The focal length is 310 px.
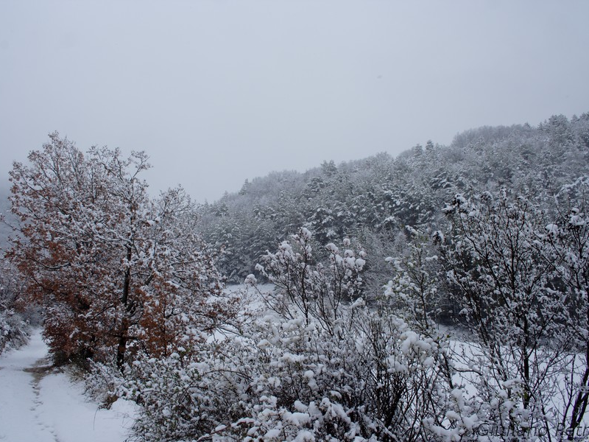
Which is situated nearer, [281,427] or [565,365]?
[281,427]

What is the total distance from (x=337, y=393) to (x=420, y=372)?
3.99 ft

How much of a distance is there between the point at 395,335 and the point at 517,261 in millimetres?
2621

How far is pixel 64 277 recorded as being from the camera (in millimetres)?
9697

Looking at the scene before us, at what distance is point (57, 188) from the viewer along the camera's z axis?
1072cm

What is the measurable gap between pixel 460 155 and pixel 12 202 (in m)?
66.0

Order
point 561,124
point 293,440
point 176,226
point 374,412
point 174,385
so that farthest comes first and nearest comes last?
1. point 561,124
2. point 176,226
3. point 174,385
4. point 374,412
5. point 293,440

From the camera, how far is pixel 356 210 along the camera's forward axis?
131ft

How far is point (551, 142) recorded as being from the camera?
158 ft

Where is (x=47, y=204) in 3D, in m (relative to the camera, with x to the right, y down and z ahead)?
(-8.66, -0.58, 10.48)

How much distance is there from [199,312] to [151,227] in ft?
9.71

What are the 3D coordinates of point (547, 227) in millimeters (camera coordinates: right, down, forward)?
(3419, 86, 4252)

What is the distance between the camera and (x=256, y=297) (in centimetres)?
730

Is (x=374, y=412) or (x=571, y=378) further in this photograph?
(x=571, y=378)

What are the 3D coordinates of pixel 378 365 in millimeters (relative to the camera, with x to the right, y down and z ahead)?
(866, 1498, 3212)

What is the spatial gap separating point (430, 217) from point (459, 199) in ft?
102

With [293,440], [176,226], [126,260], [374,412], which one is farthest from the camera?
[176,226]

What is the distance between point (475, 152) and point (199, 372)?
61.2m

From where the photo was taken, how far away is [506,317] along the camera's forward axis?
180 inches

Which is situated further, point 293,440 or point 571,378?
point 571,378

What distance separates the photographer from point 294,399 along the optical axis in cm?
339

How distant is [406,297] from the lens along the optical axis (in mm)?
4060

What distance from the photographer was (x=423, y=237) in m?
4.27
